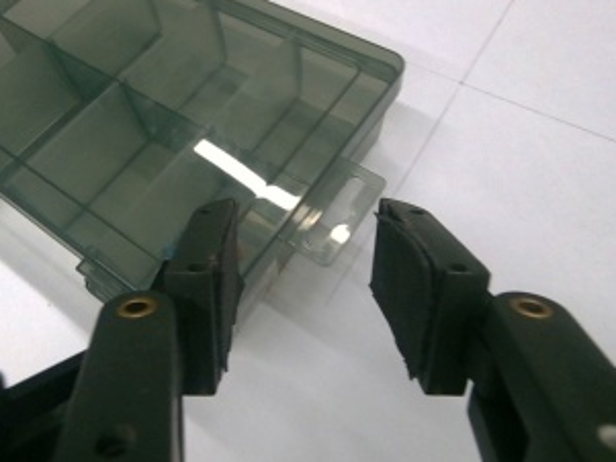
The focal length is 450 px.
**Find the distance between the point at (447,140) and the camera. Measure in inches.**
~8.6 inches.

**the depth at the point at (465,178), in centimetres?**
~20.9 centimetres.

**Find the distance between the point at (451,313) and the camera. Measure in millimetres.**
~77 millimetres.

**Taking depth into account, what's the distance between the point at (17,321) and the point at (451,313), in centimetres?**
~17.9 centimetres.

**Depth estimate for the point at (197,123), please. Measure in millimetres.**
~175 millimetres.

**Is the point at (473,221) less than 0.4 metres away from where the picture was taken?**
Yes.

